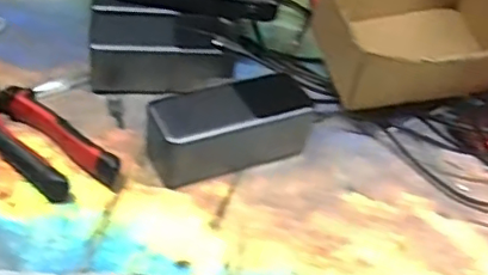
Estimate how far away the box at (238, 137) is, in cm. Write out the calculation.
Edges: (146, 149), (312, 103)
True span ~ 13.8 cm
Span in pixels = sqrt((312 - 146)**2 + (149 - 103)**2) = 172 px
Focal length ~ 660 px
Depth = focal length * true span / span in pixels = 660 * 13.8 / 172 = 53.0 cm
